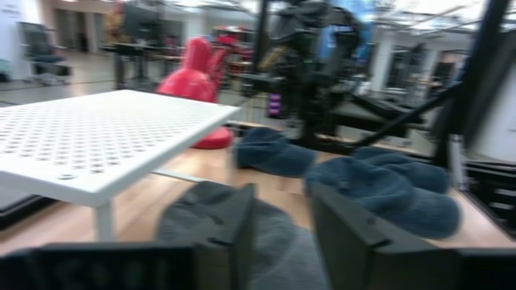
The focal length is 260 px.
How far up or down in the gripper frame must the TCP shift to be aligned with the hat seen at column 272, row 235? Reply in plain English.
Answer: Nudge it 136 mm down.
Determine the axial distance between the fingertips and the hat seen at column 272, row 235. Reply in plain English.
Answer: 143 mm forward.
